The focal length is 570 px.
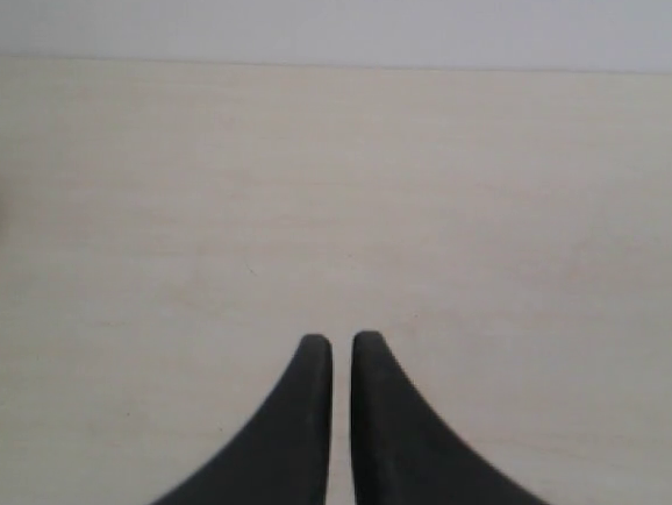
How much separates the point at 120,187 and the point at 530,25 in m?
0.445

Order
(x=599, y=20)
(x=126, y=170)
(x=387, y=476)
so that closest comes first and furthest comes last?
(x=387, y=476) < (x=126, y=170) < (x=599, y=20)

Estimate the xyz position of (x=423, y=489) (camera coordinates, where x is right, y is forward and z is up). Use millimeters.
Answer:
(10, 67, -27)

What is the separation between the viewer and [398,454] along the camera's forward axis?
0.076 m

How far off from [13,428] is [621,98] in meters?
0.588

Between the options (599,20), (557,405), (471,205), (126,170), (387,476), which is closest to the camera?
(387,476)

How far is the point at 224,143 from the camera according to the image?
524 mm

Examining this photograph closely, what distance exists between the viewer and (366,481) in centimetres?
8.7

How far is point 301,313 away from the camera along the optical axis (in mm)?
362

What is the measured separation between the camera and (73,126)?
55.5 cm

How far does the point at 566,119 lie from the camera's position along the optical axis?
21.50 inches

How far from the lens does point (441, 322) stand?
35.4cm

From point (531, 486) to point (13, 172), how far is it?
46.2 centimetres

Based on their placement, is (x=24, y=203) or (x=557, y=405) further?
(x=24, y=203)

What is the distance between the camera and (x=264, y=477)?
7.0 centimetres

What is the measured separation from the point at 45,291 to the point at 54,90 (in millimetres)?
330

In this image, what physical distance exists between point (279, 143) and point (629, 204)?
0.972ft

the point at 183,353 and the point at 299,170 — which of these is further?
the point at 299,170

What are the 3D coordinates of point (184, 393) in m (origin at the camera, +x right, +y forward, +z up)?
(-0.083, 0.320, -0.077)

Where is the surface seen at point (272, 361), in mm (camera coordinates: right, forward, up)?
(-36, 335, -62)

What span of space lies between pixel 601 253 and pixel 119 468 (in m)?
0.327

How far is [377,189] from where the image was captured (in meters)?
0.465
